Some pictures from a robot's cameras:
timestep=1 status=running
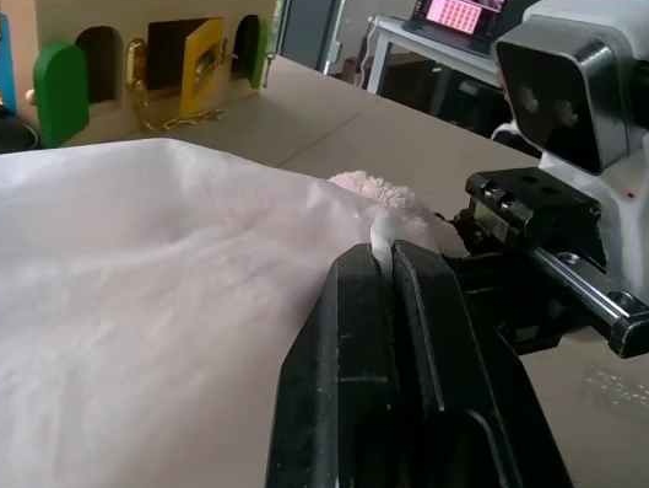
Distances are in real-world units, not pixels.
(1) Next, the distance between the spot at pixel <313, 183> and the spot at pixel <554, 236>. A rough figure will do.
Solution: Approx. 7 centimeters
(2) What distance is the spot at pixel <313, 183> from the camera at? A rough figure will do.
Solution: Approx. 12 centimeters
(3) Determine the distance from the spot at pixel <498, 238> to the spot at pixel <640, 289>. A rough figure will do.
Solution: Approx. 5 centimeters
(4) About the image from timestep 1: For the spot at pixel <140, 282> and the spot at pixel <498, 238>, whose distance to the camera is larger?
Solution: The spot at pixel <498, 238>
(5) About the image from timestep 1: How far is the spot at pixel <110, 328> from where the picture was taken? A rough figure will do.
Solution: Approx. 8 centimeters
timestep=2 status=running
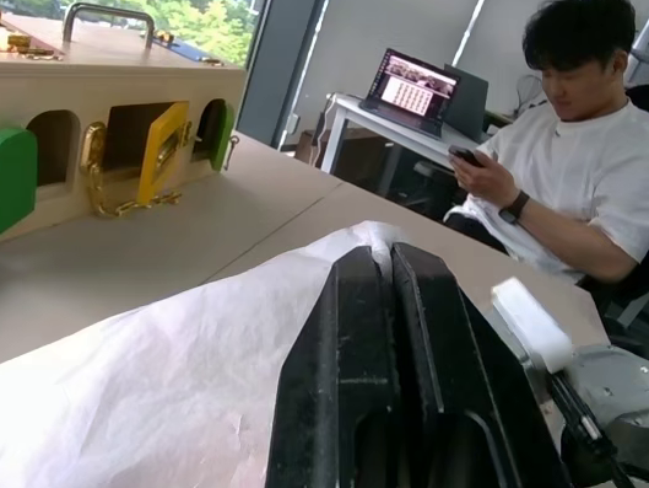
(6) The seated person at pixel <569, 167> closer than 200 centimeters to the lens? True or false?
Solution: True
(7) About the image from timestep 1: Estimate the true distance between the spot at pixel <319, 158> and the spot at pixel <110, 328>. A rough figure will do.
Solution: Approx. 41 centimeters
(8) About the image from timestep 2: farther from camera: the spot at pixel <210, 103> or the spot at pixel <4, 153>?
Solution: The spot at pixel <210, 103>
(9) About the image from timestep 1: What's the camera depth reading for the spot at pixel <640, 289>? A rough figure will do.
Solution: Approx. 16 centimeters
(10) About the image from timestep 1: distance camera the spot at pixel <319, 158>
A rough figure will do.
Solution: Approx. 48 centimeters
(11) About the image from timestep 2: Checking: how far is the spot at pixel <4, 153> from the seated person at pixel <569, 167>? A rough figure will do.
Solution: Approx. 96 centimeters
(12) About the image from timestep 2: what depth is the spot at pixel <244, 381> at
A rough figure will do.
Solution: Approx. 9 centimeters
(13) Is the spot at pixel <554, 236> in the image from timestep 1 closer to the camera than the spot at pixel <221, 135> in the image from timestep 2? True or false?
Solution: True
